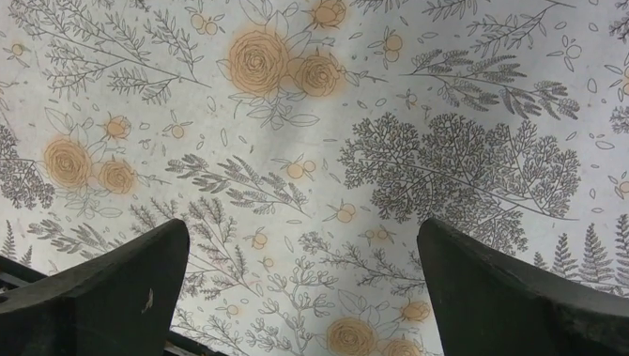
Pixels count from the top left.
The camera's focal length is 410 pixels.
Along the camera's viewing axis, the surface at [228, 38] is 0.267 m out.
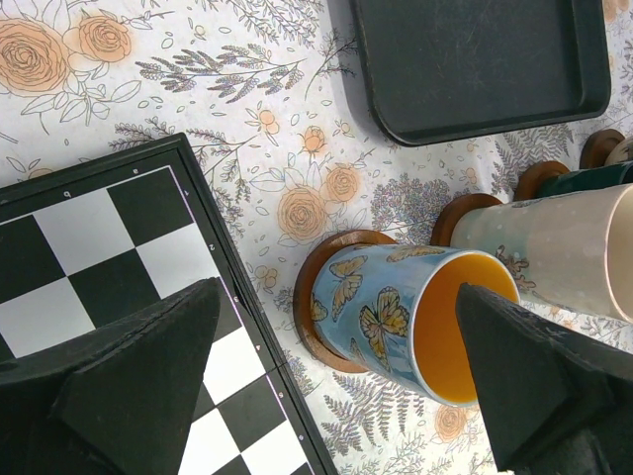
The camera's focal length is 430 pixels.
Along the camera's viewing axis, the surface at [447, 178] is 0.378 m out.
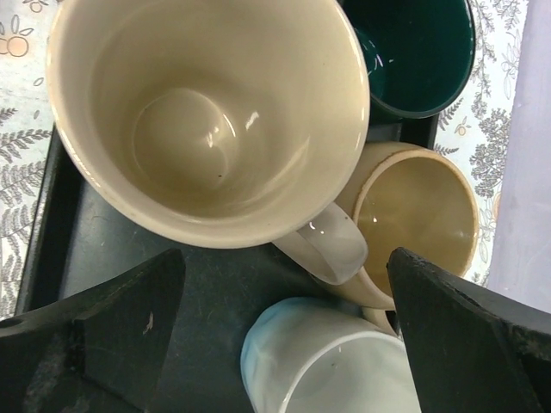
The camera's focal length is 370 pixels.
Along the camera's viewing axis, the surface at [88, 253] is 0.223 m out.
